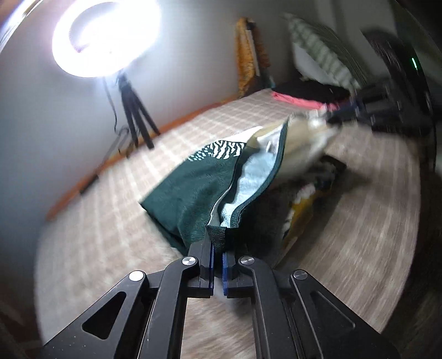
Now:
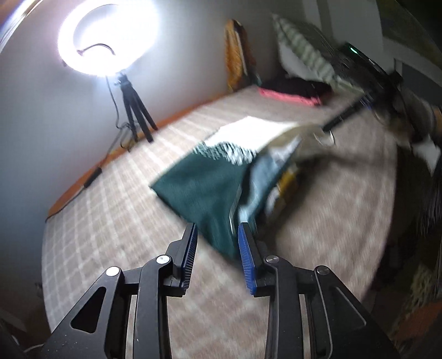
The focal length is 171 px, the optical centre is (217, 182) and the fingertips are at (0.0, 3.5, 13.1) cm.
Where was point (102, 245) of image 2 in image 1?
[89, 264]
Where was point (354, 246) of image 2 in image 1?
[371, 294]
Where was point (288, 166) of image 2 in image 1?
[303, 186]
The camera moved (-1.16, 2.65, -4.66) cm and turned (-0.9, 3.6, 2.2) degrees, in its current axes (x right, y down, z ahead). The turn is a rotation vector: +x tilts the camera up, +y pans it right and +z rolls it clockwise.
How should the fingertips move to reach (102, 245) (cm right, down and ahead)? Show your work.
Match in image 1: (89, 264)
Lens distortion: too large to triangulate
Depth ~ 21.6 cm
Right of the camera ~ -18.7 cm
Down from the camera ~ 10.1 cm
Offset = (right, down, depth) - fingertips = (-18.7, 10.1, 21.6) - (0.0, 3.5, 13.1) = (-18.7, 6.6, 8.5) cm
Between the fingers? no
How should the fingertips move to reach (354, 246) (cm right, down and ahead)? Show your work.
Match in image 1: (371, 294)
Lens distortion: too large to triangulate
Depth ~ 14.1 cm
Right of the camera ~ 16.1 cm
Down from the camera ~ 7.5 cm
Offset = (right, down, depth) - fingertips = (16.1, 7.5, 14.1) - (0.0, 3.5, 13.1) = (16.1, 4.0, 1.0) cm
Between the fingers? no
